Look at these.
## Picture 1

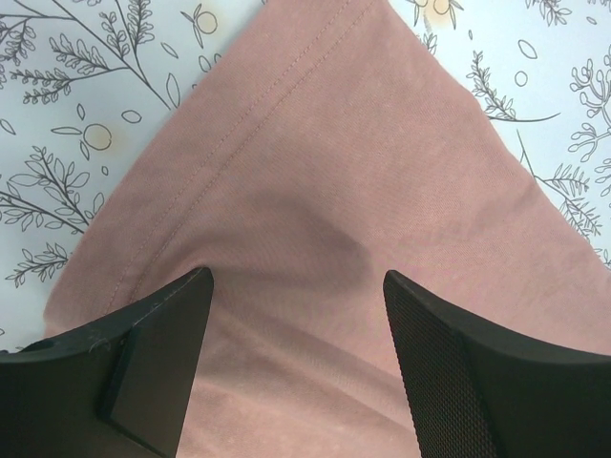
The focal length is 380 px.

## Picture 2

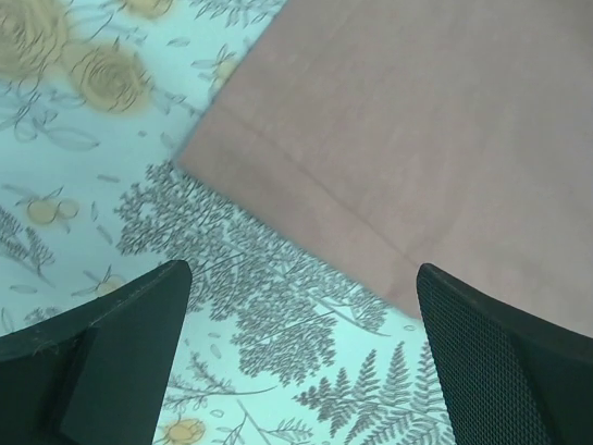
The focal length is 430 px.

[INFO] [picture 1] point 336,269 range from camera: 15.8 centimeters
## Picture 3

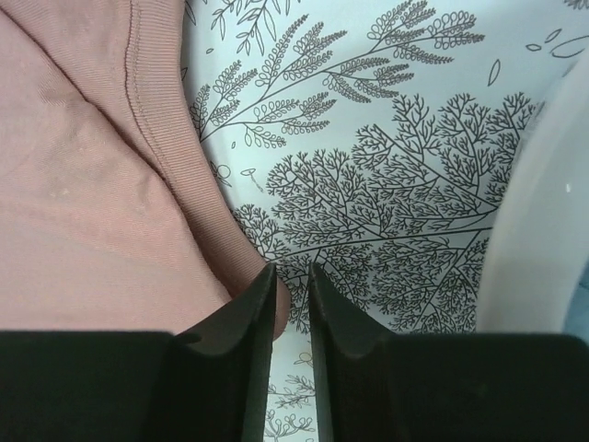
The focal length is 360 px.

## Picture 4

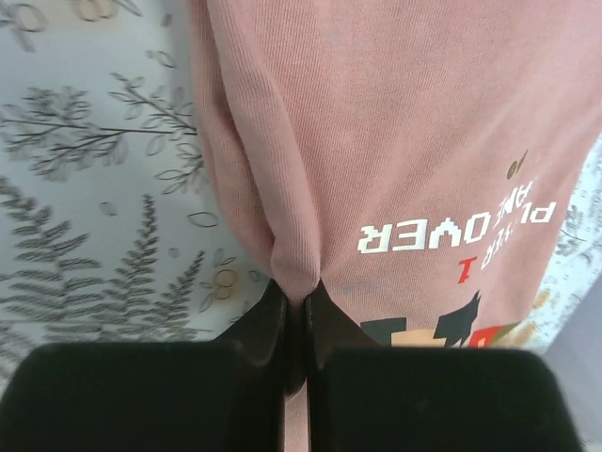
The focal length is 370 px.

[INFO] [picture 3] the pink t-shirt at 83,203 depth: 16.7 centimeters
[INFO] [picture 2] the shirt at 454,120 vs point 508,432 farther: the shirt at 454,120
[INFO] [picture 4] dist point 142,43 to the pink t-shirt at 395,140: 9.2 centimeters
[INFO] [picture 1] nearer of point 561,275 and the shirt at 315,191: the shirt at 315,191
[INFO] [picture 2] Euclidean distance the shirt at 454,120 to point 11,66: 20.6 centimeters
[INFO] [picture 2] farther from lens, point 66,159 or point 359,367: point 359,367
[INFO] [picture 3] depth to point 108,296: 19.4 centimeters
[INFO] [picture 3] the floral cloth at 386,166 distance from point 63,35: 13.7 centimeters
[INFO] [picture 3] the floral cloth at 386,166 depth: 13.2 centimeters
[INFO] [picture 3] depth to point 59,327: 21.6 centimeters
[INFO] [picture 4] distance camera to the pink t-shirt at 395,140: 14.3 centimeters
